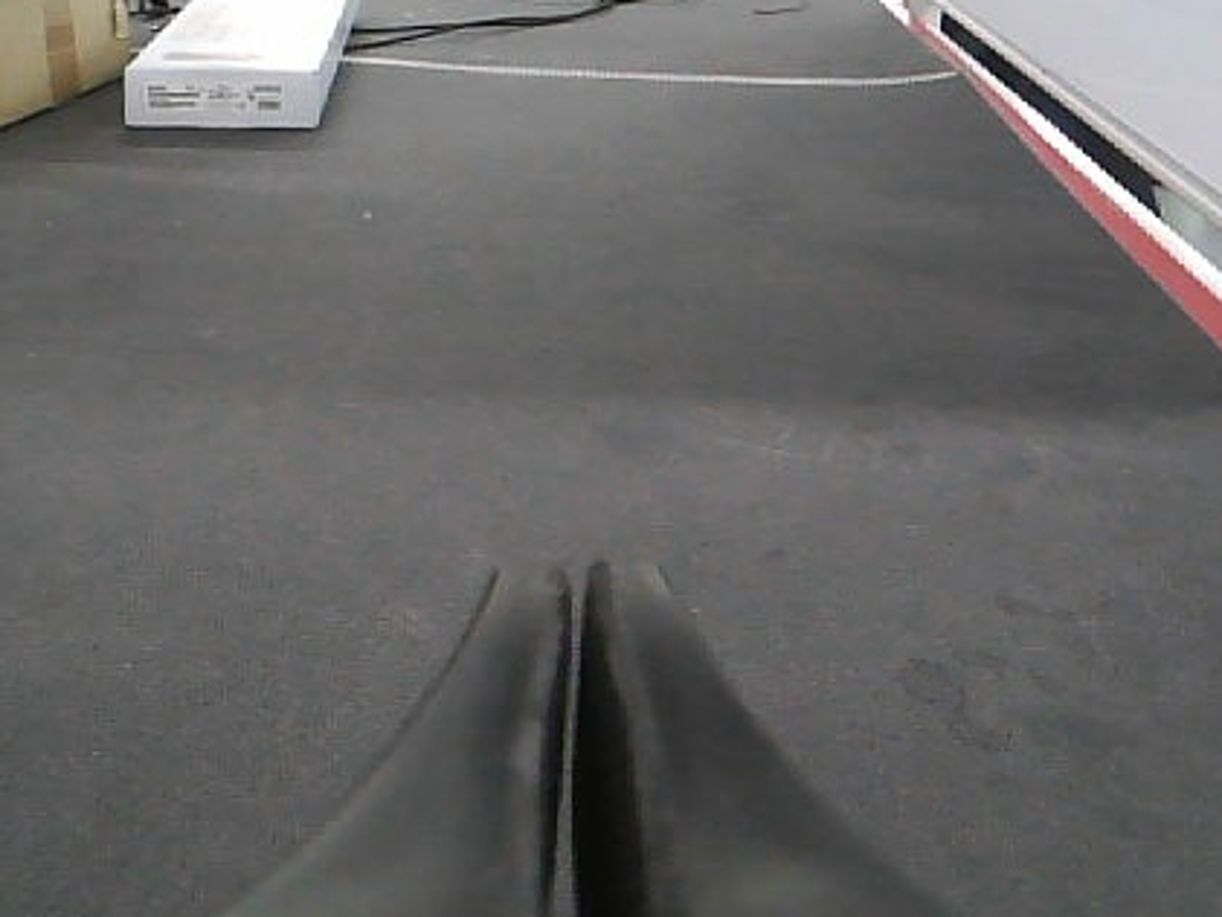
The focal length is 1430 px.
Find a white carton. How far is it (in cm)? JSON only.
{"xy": [248, 59], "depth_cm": 107.4}
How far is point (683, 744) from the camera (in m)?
0.09
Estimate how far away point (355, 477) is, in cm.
54.1
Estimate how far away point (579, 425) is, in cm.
59.1
